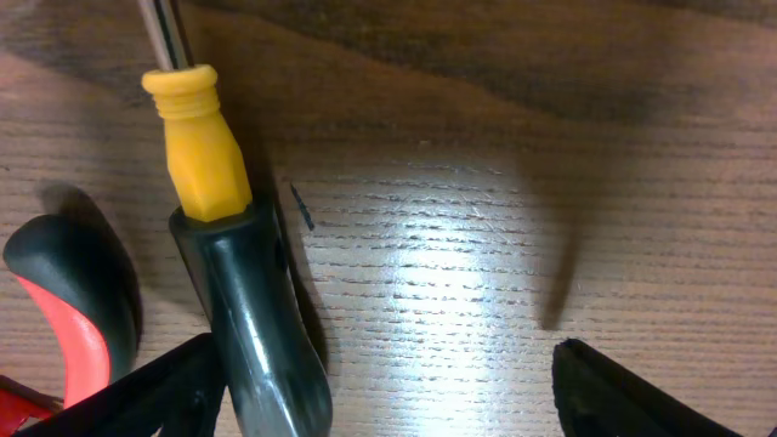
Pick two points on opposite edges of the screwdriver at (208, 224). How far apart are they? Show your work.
Actual span: about 1.8 cm
Opposite edges: (173, 235), (272, 205)
Span in pixels = sqrt((272 - 173)^2 + (235 - 205)^2) = 103 px
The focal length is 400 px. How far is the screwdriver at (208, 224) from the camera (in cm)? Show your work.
Depth = focal length * actual span / span in pixels = 400 * 1.8 / 103 = 7.0 cm
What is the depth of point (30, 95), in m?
0.072
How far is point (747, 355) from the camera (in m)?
0.110
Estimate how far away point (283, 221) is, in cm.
8.6
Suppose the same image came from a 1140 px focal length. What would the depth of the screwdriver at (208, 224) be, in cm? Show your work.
Depth = focal length * actual span / span in pixels = 1140 * 1.8 / 103 = 19.9 cm
